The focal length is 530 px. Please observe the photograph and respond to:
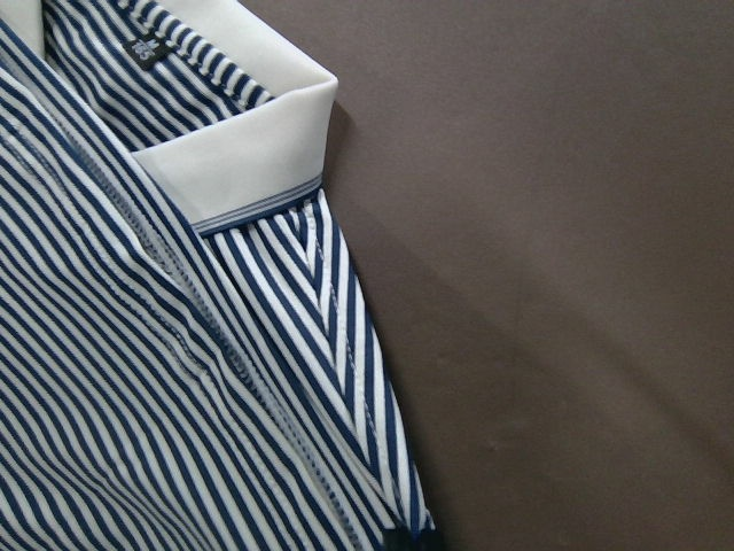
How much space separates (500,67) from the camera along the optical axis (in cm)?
19.8

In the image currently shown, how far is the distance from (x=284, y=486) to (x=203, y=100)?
0.492 ft

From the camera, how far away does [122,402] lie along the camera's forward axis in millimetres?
198

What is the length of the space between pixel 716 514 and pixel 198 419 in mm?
184

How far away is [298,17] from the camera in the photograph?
0.211 m

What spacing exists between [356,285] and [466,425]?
66 mm

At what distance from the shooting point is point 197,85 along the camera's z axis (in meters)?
0.211

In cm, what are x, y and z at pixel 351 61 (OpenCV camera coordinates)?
(-0.7, -8.3, 20.7)

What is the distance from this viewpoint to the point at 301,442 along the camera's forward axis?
0.186 meters

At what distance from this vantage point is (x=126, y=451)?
0.194 m

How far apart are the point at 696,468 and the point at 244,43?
227mm

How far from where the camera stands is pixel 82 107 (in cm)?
20.5

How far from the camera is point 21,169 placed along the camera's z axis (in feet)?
0.665

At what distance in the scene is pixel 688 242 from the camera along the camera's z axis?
0.611ft

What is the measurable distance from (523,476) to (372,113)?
14.6 cm

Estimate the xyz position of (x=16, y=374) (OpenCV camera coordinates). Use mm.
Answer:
(-136, 39, 205)

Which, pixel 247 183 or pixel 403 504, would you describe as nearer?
pixel 403 504

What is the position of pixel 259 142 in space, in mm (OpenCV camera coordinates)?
(-40, -48, 196)

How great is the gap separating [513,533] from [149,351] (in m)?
0.148

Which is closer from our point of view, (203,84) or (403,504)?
(403,504)
